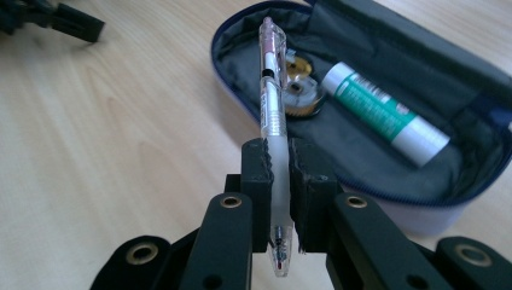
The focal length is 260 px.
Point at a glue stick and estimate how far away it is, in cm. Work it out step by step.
Location: (411, 134)
Edges: (328, 72), (436, 153)
Span in the image = √((436 − 328)² + (153 − 72)²) = 135 px
Real span ≈ 9.5 cm
Depth = focal length × real span ÷ span in the image = 260 × 9.5 ÷ 135 = 18.3 cm
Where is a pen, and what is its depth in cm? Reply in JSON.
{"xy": [281, 192], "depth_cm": 9.3}
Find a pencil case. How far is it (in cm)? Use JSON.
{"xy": [452, 87], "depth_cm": 18.6}
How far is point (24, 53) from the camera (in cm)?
25.6
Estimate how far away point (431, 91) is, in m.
0.20
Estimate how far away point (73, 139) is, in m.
0.20
